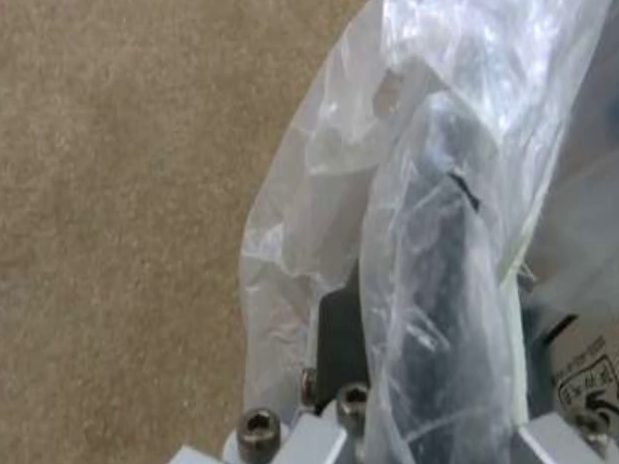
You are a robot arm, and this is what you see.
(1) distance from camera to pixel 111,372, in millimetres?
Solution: 362 millimetres
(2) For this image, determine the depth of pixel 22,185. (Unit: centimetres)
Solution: 39.8 centimetres
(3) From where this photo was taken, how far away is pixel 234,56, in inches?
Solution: 19.4 inches
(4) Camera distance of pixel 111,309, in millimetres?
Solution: 378 millimetres
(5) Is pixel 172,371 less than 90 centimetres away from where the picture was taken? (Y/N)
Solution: Y
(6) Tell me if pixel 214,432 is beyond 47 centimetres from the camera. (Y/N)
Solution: N
